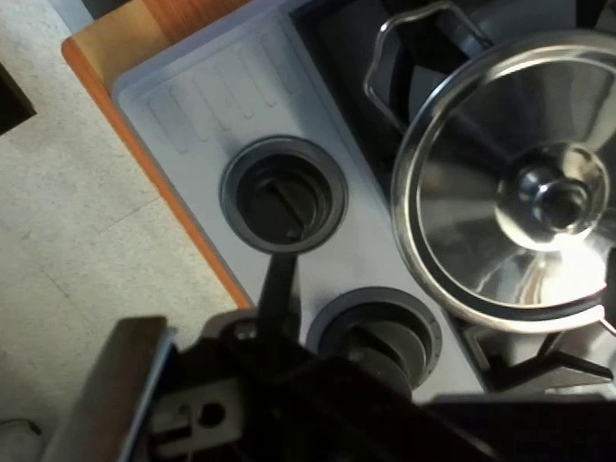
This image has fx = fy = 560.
> Give me the direct distance from the silver lid located at (464, 161) to the point at (549, 453). No need to be exact. Reply in plain English.
The real-world distance between the silver lid located at (464, 161) and the point at (549, 453) is approximately 105 millimetres.
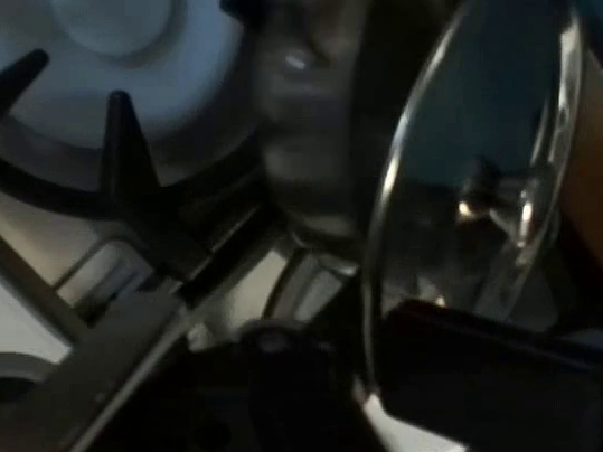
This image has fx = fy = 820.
> Give me the direct distance from the point at (22, 365) to the point at (179, 58). No need to be exact. Reply in plain English.
The real-world distance between the point at (22, 365) and the point at (179, 58) is approximately 90 millimetres.
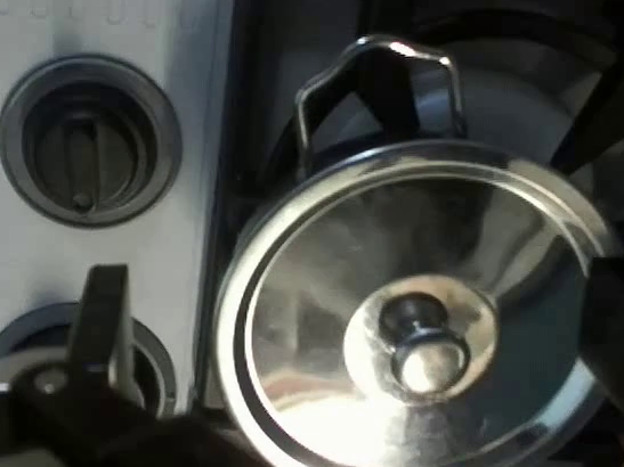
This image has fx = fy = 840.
> Give me the direct distance from the round knob located at (431, 360) to the silver lid located at (480, 243). No need to be exact. Reply in plain English.
The real-world distance between the round knob located at (431, 360) and the silver lid located at (480, 243) is approximately 29 millimetres.
